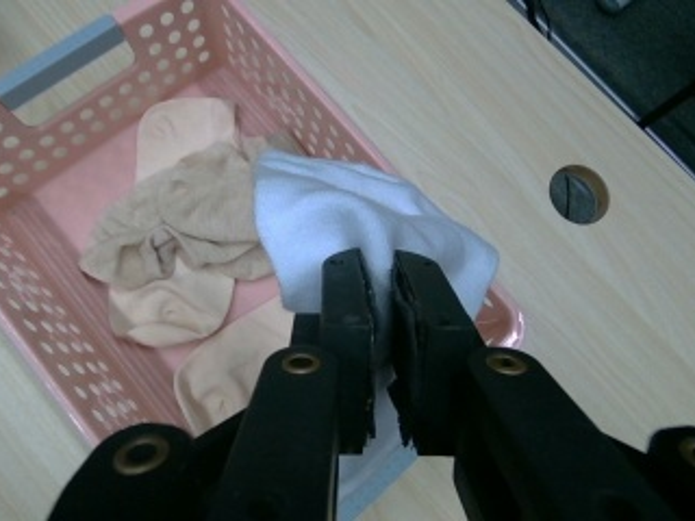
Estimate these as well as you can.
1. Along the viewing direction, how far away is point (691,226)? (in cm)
38 centimetres from the camera.
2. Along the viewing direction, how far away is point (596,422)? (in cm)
34 centimetres from the camera.
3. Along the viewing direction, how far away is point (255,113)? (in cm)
35 centimetres from the camera.
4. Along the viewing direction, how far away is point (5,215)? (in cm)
32 centimetres from the camera.
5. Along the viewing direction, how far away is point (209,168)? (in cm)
32 centimetres from the camera.
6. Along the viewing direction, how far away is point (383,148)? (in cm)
36 centimetres from the camera.
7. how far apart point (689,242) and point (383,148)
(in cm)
It comes to 25 centimetres.
